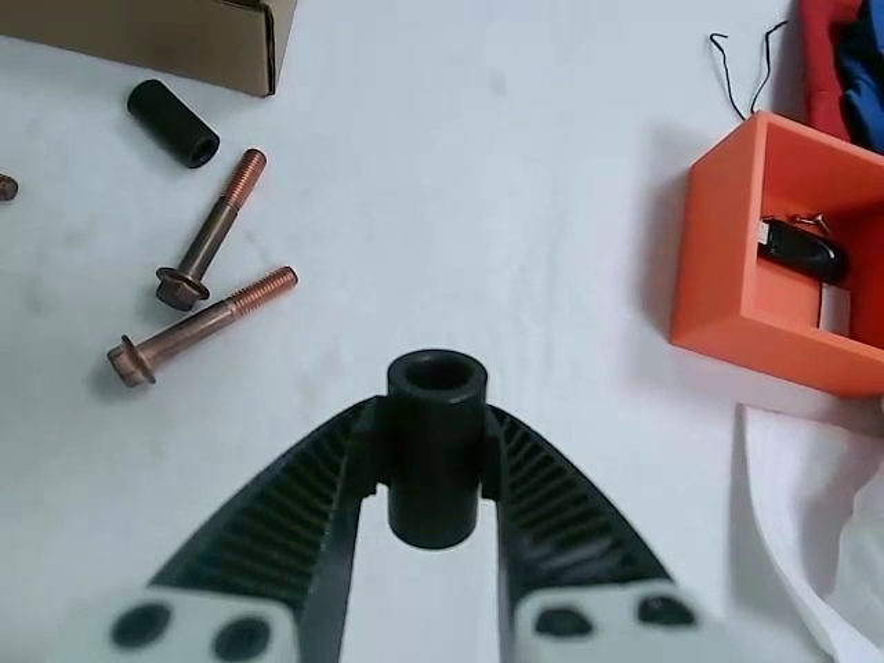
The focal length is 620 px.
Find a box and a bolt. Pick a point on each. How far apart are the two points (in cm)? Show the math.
Box: at (747, 311), depth ~ 24.8 cm
Bolt: at (180, 290), depth ~ 23.3 cm
Difference across the image ~ 21.9 cm
Depth difference = 24.8 - 23.3 = 1.5 cm
Straight-line distance = sqrt(difference across the image**2 + depth difference**2) = sqrt(21.9**2 + 1.5**2) = 22.0 cm
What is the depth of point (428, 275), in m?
0.273
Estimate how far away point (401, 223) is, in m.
0.276
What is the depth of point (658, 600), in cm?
7.9
